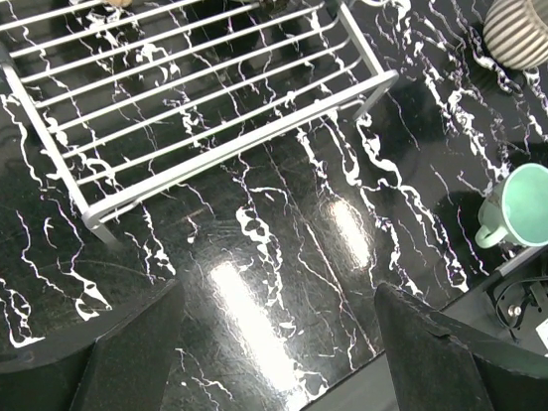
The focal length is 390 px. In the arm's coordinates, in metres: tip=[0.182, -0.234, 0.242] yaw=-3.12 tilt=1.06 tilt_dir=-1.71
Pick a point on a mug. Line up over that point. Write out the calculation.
Mug: pixel (524, 212)
Spot straight below the gripper: (213, 302)
Gap right in the picture ≈ 0.358 m
Gap up in the picture ≈ 0.111 m
Picture right, in the arm's axes = (cos(yaw), sin(yaw)) = (cos(-3.12), sin(-3.12)) = (-1.000, -0.022)
Picture up, in the arm's axes = (-sin(yaw), cos(yaw)) = (0.022, -1.000)
Move = gap right × picture right + gap up × picture up = 0.358 × (-1.000, -0.022) + 0.111 × (0.022, -1.000) = (-0.356, -0.119) m
Target = tip + move = (0.182, -0.234) + (-0.356, -0.119) = (-0.174, -0.353) m
Distance to move = √((-0.356)² + (-0.119)²) = 0.375 m
Already lined up (within 0.02 m)? 0.375 ≥ 0.02, so no
